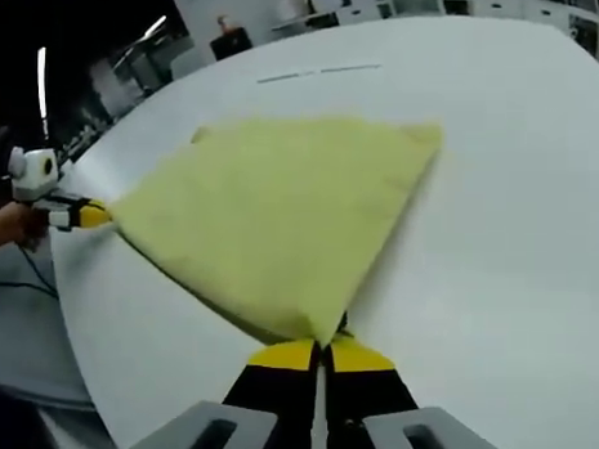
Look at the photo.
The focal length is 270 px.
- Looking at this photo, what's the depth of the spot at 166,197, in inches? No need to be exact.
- 12 in
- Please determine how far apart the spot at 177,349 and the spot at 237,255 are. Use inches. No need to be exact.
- 3 in
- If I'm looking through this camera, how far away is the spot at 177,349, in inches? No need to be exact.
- 6 in
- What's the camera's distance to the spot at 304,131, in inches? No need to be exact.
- 11 in
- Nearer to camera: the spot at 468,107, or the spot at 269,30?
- the spot at 468,107
